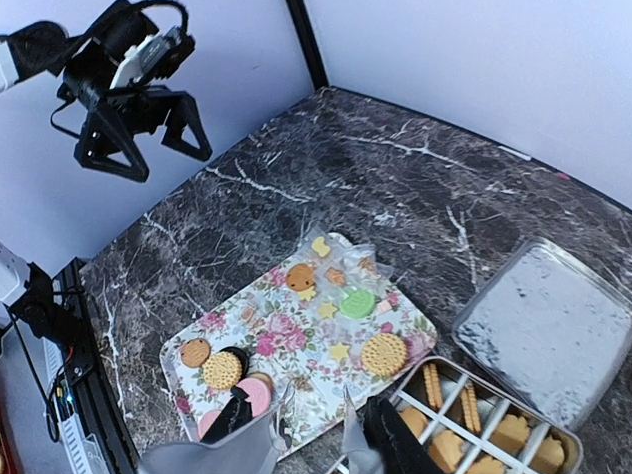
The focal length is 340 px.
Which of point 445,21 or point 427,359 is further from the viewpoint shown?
point 445,21

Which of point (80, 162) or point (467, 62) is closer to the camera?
point (80, 162)

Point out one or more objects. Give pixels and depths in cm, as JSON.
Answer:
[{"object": "lid", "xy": [547, 332], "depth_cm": 31.0}, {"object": "tray", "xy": [298, 328], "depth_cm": 39.7}]

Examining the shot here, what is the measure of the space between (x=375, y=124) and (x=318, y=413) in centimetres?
51.0

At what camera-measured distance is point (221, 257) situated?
20.07 inches

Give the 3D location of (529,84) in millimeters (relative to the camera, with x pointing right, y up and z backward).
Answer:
(322, 228, -412)

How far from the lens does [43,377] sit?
43.7cm

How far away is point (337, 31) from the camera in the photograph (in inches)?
25.83

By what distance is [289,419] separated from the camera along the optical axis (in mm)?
327

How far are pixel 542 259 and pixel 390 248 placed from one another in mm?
201

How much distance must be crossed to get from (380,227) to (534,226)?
0.712 feet

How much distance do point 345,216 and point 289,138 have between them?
0.844 ft

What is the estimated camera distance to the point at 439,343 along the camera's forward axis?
0.345 meters

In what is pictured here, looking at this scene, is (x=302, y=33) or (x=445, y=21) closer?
(x=445, y=21)

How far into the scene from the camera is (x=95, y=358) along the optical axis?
1.439 ft

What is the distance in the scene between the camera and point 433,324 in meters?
0.361

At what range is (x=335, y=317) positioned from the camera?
1.287ft

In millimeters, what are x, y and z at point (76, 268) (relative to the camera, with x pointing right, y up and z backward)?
(-505, -67, -600)
